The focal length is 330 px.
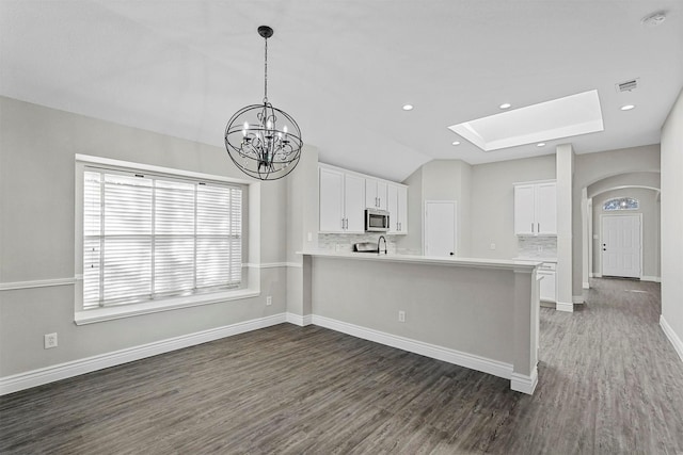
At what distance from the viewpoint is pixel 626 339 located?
414cm

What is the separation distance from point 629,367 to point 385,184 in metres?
4.47

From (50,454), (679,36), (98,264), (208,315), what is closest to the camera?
(50,454)

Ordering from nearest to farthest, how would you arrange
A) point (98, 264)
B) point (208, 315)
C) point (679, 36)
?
point (679, 36)
point (98, 264)
point (208, 315)

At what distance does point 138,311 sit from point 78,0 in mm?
2799

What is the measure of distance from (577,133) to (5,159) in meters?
6.93

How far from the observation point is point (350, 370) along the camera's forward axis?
3229 mm

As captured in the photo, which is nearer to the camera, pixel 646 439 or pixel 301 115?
pixel 646 439

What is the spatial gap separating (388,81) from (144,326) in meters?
3.69

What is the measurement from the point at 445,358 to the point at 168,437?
2576 mm

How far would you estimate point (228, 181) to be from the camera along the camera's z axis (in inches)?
178

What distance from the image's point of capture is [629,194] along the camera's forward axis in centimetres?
974

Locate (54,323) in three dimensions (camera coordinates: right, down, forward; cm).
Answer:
(-262, 88, 299)

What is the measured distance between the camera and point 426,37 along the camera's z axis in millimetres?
2537

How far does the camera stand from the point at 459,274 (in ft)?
11.0

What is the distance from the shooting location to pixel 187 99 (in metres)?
3.38

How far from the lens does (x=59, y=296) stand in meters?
3.01

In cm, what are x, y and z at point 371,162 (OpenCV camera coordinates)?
(56, -119, 596)

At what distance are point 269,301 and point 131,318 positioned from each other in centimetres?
174

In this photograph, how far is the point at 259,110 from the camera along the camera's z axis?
12.6ft

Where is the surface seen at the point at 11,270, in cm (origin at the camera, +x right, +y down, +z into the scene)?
(-278, 36, 275)

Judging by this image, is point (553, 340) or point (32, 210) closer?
point (32, 210)

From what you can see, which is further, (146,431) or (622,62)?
(622,62)
